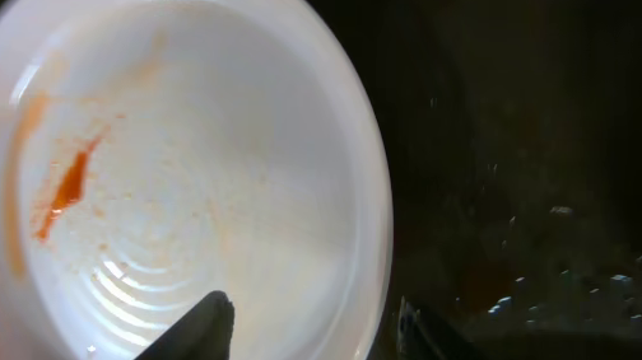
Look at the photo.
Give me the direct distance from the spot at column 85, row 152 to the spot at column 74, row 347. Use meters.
0.084 m
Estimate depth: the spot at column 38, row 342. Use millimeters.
176 mm
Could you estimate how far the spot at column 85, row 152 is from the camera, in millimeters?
174 mm
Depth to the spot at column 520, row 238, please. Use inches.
4.9 in
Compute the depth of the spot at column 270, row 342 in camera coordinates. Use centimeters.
14.9 cm
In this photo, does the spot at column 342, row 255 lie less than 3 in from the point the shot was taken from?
Nope
